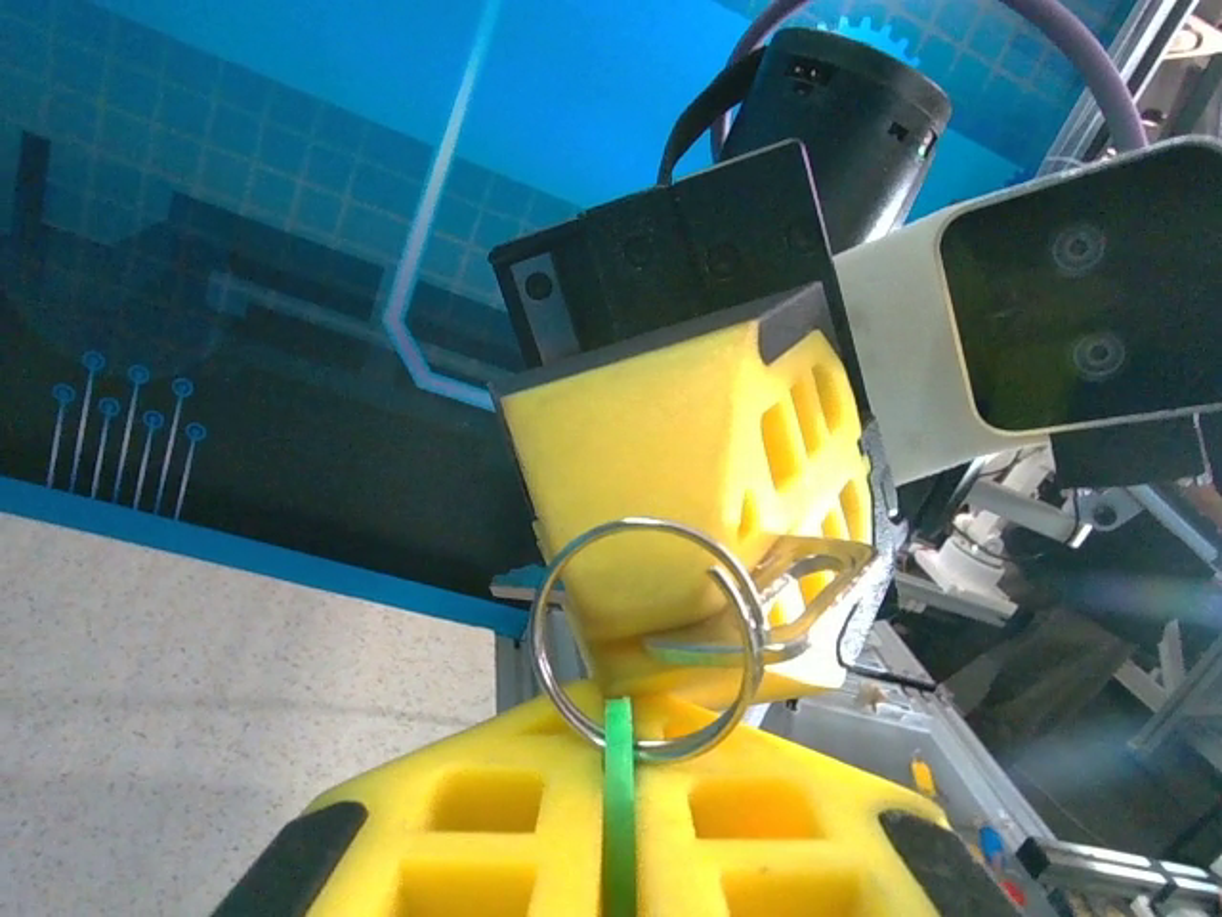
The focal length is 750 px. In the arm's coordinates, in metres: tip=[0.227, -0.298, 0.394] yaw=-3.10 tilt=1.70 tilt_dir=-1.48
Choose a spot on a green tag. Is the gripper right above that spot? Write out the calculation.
Green tag: pixel (617, 759)
Spot straight below the gripper: (620, 730)
Offset right in the picture ≈ -0.006 m
Offset up in the picture ≈ -0.022 m
Picture right, in the arm's axes = (cos(yaw), sin(yaw)) = (cos(-3.10), sin(-3.10)) = (-0.999, -0.042)
Picture up, in the arm's axes = (-sin(yaw), cos(yaw)) = (0.042, -0.999)
Move = offset right × picture right + offset up × picture up = -0.006 × (-0.999, -0.042) + (-0.022) × (0.042, -0.999) = (0.005, 0.022) m
New position = tip + move = (0.227, -0.298) + (0.005, 0.022) = (0.232, -0.276) m
Distance to move = √(0.005² + 0.022²) = 0.023 m
Lined up (within 0.02 m)? 0.023 ≥ 0.02, so no
